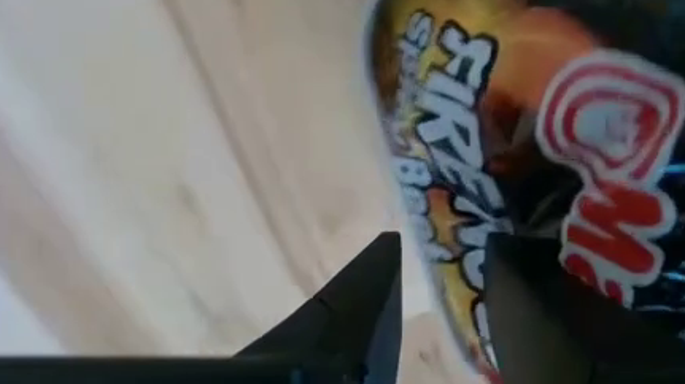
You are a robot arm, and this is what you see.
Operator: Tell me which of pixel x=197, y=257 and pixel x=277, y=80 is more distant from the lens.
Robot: pixel x=197, y=257
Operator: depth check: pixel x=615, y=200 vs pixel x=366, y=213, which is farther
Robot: Pixel x=366, y=213 is further.
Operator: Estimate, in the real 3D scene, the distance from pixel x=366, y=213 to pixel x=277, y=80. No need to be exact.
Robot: My estimate is 3 in.
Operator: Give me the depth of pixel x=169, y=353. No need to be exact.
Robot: 10 in, roughly.
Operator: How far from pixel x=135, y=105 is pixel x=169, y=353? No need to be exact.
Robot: Around 5 in, point to point.
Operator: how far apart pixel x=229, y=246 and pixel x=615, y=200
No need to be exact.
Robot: roughly 7 in
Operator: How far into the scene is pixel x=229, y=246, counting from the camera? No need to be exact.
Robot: I'd estimate 9 in.
